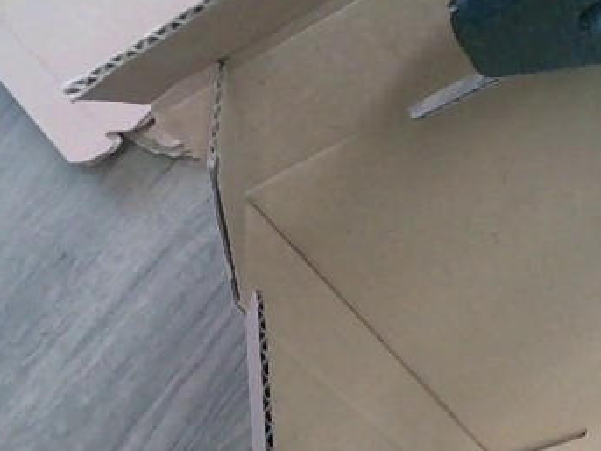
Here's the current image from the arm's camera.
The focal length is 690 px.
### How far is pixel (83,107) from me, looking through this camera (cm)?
46 cm from the camera.

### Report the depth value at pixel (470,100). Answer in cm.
Its depth is about 13 cm.

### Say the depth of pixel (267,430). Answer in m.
About 0.10 m.

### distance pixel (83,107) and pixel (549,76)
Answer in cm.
~38 cm

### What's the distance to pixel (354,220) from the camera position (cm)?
15 cm or so.

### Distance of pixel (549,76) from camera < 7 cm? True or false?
False.

